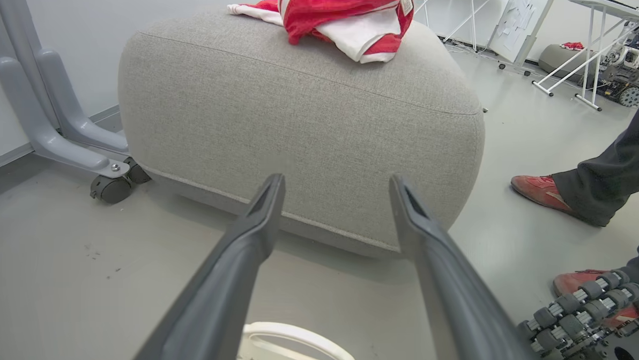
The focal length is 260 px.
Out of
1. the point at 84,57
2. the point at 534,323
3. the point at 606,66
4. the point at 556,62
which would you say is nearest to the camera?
the point at 534,323

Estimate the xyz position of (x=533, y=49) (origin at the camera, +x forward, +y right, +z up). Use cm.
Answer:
(290.5, 255.5, 156.4)

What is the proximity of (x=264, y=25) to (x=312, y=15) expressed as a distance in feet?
0.320

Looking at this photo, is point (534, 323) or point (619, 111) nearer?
point (534, 323)

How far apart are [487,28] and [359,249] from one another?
3744mm

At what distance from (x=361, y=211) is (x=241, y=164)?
180 mm

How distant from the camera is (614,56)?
2.289m

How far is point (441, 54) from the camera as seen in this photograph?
404mm

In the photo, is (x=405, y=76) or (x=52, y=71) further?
(x=52, y=71)

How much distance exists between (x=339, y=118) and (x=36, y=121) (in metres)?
0.578

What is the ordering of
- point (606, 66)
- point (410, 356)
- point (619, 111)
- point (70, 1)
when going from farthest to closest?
point (606, 66) > point (619, 111) > point (70, 1) > point (410, 356)

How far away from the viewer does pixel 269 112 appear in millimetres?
326

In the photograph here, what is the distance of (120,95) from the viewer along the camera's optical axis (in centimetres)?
38.7

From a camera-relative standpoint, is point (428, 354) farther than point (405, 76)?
Yes

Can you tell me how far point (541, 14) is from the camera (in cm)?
237.1

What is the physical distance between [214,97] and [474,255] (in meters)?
0.587

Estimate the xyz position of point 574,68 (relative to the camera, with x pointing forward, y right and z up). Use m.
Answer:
(2.536, 2.705, 1.182)

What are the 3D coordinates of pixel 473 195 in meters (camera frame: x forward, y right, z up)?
(0.741, 0.445, -0.044)

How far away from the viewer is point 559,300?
0.310 meters

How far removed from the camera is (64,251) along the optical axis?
1.381ft

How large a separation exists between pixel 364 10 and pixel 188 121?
266mm

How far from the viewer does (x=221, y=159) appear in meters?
0.380

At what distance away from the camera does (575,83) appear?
254.4 cm
